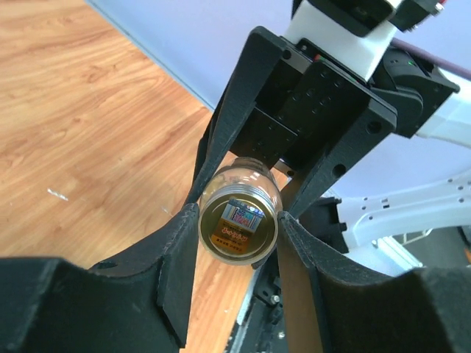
camera range to the bottle at pixel [241, 206]: 13.7 centimetres
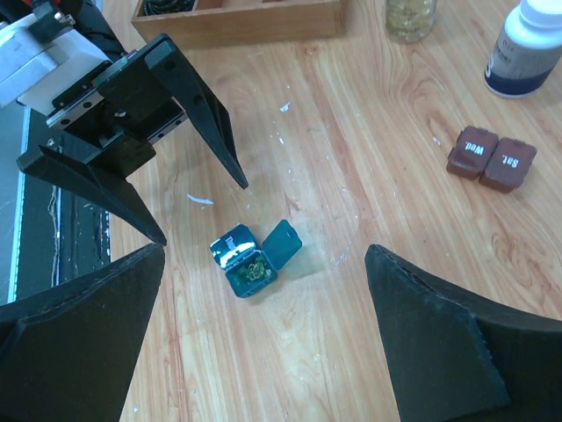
camera range to the small teal case at pixel [250, 267]: 30.6 centimetres
